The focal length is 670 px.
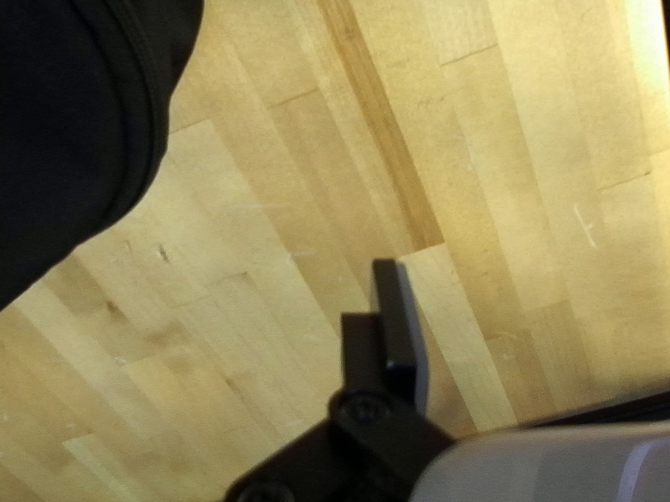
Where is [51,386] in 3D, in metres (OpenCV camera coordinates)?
(-0.193, 0.093, 0.444)

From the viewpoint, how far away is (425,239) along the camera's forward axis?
1.239 ft

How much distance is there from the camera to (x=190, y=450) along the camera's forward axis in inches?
19.35

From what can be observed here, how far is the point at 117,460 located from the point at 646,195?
1.337ft

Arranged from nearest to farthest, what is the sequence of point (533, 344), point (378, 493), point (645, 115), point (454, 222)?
point (378, 493) < point (645, 115) < point (454, 222) < point (533, 344)

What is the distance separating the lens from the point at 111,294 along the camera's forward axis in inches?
15.56

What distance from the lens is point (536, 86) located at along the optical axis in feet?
1.06

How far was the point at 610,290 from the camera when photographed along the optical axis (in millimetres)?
405

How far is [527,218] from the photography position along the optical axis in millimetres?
371

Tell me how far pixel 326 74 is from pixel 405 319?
218 millimetres

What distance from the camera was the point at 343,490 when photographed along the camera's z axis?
9.8 centimetres

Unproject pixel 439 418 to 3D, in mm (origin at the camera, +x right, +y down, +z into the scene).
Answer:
(74, 120, 476)

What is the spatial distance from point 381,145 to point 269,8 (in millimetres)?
89

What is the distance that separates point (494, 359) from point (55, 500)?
1.199ft

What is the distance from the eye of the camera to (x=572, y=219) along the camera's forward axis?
0.37 metres

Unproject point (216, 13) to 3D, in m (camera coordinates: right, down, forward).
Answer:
(-0.054, -0.108, 0.295)

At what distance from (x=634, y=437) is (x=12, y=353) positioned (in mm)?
426

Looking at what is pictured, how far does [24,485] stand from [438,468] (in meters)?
0.53

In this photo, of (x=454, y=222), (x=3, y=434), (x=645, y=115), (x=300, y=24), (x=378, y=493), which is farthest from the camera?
(x=3, y=434)

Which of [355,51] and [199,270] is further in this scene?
[199,270]

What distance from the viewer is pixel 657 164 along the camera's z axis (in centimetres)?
35.1

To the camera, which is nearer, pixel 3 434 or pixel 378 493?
pixel 378 493
